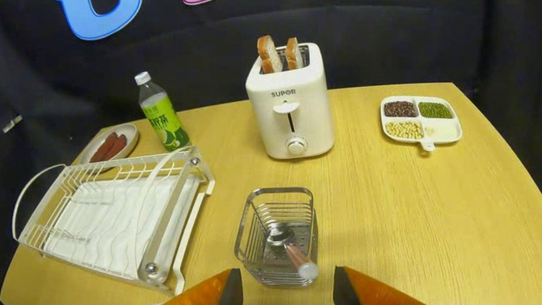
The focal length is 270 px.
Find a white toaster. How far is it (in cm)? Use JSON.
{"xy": [286, 92], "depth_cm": 37.5}
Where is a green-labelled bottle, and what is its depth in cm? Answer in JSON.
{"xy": [155, 102], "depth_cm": 47.0}
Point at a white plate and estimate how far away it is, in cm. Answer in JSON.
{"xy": [126, 129], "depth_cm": 68.2}
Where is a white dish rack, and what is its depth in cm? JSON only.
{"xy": [89, 242], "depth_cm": 38.8}
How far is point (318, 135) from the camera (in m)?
0.43
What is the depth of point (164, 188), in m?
0.46
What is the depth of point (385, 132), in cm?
45.8
